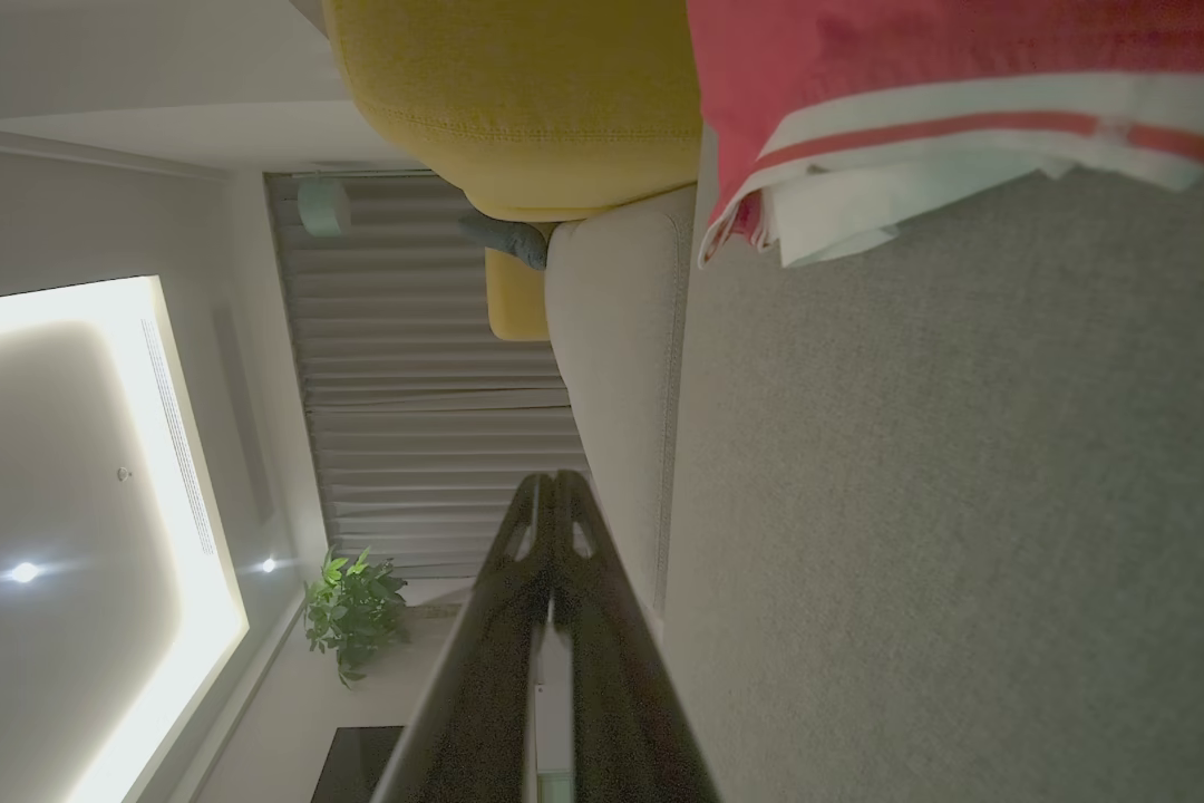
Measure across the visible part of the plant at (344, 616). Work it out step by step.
Real size: about 71.2 cm
Edge pixels: (311, 644), (393, 576)
Size in the image = sqrt((393 - 311)^2 + (644 - 576)^2) = 107 px
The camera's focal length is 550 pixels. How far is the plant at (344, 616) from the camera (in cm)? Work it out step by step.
Depth = focal length * real size / size in the image = 550 * 71.2 / 107 = 366.0 cm
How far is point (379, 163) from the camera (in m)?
3.12
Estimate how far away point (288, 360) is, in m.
3.81
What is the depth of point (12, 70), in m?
1.54
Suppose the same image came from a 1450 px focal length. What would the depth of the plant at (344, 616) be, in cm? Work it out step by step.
Depth = focal length * real size / size in the image = 1450 * 71.2 / 107 = 964.9 cm
